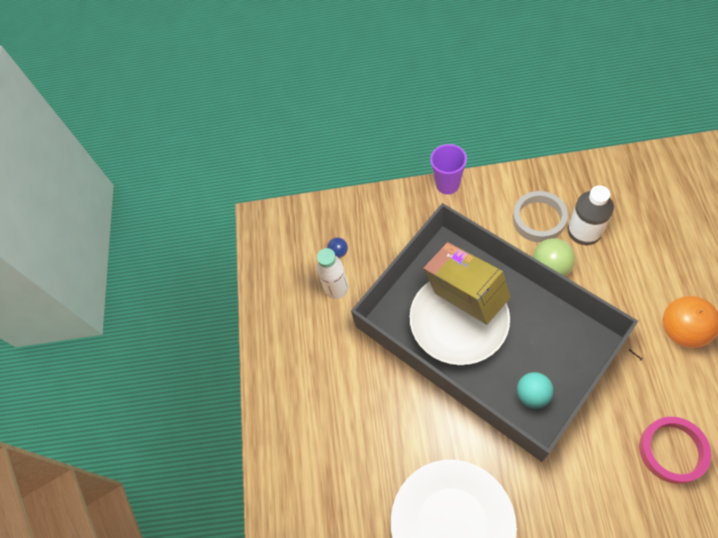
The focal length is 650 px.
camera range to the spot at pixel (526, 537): 0.97 meters
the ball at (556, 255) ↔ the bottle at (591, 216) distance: 0.09 meters
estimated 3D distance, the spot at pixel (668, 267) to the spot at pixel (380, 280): 0.51 meters
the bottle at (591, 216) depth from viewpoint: 1.09 meters
